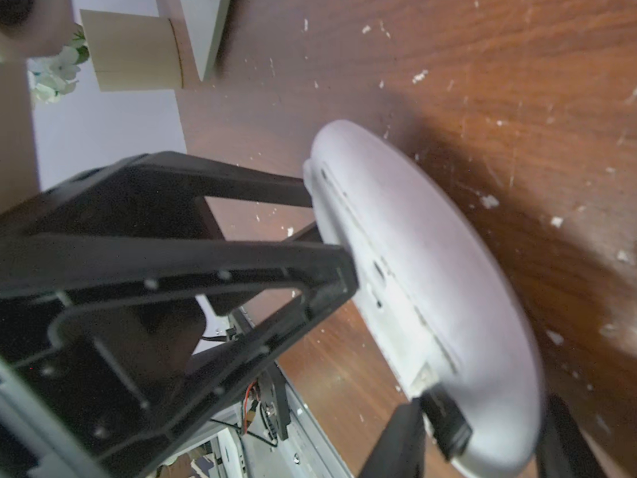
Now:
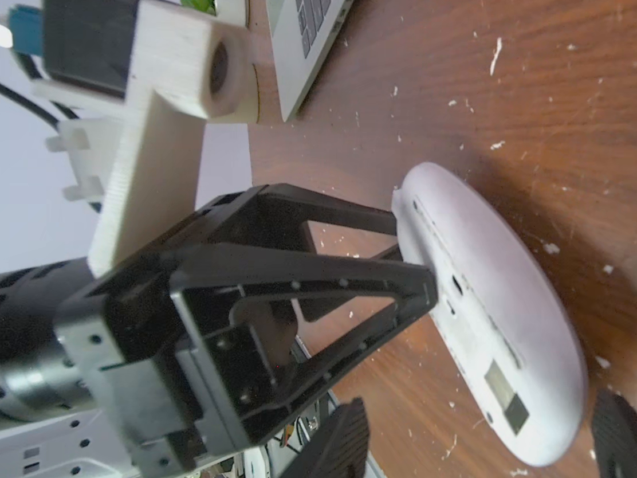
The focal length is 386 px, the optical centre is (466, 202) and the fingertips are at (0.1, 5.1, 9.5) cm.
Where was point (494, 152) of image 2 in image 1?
[416, 86]
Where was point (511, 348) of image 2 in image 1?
[444, 348]
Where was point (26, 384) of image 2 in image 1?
out of view
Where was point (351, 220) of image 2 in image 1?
[256, 193]
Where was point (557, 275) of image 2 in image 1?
[497, 234]
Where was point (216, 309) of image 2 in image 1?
[28, 327]
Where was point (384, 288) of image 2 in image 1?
[284, 276]
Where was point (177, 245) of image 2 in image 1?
out of view
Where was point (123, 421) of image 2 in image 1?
out of view
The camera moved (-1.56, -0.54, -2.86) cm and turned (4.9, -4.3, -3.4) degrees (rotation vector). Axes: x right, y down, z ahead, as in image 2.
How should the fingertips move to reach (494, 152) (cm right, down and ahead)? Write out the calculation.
Match in image 1: (416, 86)
Lens distortion: small
Corrected for the turn = (416, 86) rotated by (-4.9, 4.3, 3.4) degrees = (452, 120)
Disparity in x = 452 - 494 = -42 px
Pixels from centre = 452 - 466 = -14 px
Depth = (focal length * move right - pixels from centre * move ahead) / disparity = (386 * (-1.56) - (-14) * (-2.86)) / (-42) = (-602.16 - 40.04) / (-42) = -642.2 / (-42) = 15.3 cm
Right of the camera = (x - centre x) * depth / focal length = (494 - 466) * 15.3 / 386 = 1.1 cm
Down from the camera = (y - centre y) * depth / focal length = (152 - 202) * 15.3 / 386 = -2.0 cm
Offset = (right, down, depth) - fingertips = (1.1, -2.0, 15.3) - (0.1, 5.1, 9.5) = (1.0, -7.1, 5.8) cm
Between the fingers? no
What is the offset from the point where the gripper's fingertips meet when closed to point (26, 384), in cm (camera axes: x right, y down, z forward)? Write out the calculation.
Match in image 1: out of view, so can't triangulate
Depth ~ 14.1 cm
Right of the camera ~ -16.2 cm
Down from the camera ~ 6.2 cm
Offset = (right, down, depth) - fingertips = (-16.2, 6.2, 14.1) - (0.1, 5.1, 9.5) = (-16.3, 1.1, 4.6) cm
Between the fingers? no
